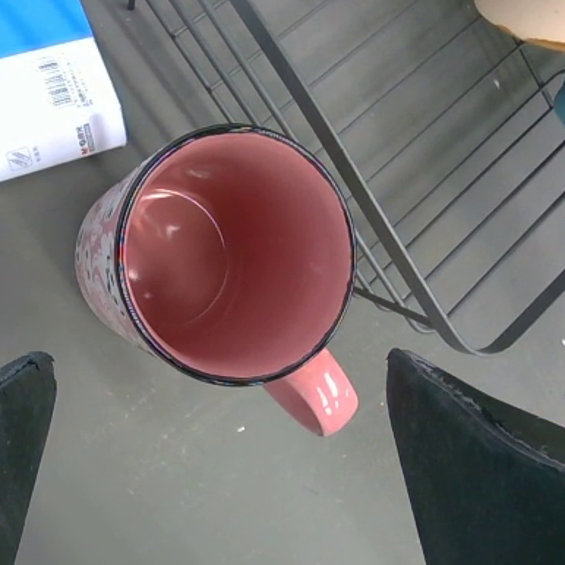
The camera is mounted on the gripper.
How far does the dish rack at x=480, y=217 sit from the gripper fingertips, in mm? 289
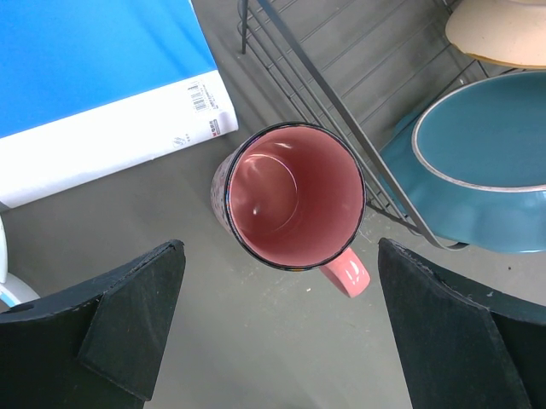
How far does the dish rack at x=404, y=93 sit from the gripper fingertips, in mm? 266
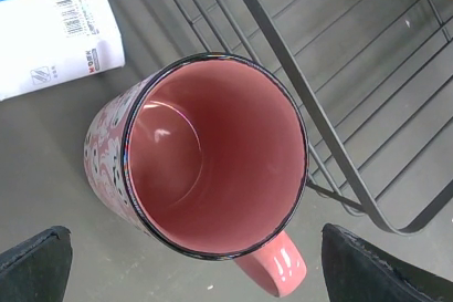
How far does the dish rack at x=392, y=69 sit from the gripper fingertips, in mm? 293
